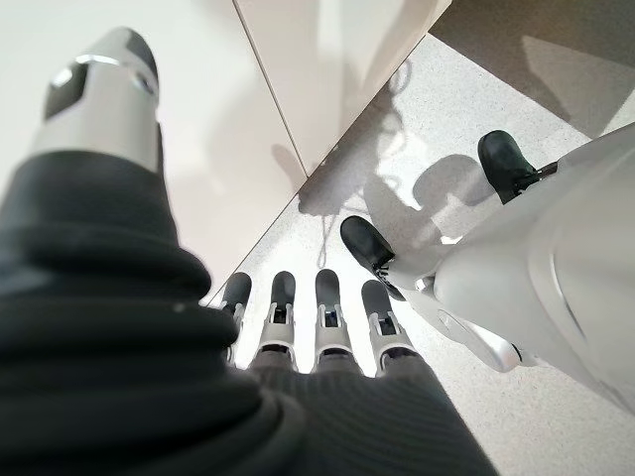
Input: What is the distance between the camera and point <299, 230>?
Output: Roughly 590 millimeters from the viewpoint.
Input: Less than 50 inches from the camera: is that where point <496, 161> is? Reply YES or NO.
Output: YES
